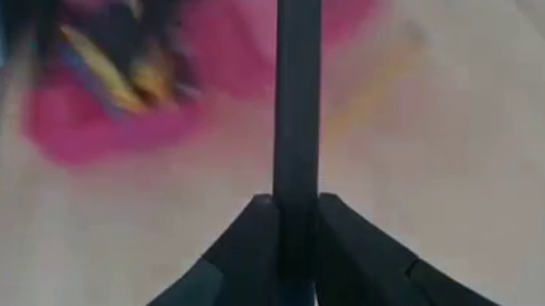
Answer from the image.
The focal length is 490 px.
what is distance of the point at <403, 152> to the camera
~34.7 cm

Camera-to-point at <388, 65> range?
~39.8 cm

Checking: how far is the point at <54, 101> from the point at <129, 231>?
~14.2 cm

Can you tell if the point at <129, 231> is more than 70 cm away from the camera? Reply YES or NO.
NO

Give the depth of the point at <54, 101> relative to the camera.
~39.1 cm

The point at <430, 212> is how far from the camera?
~31.9 cm

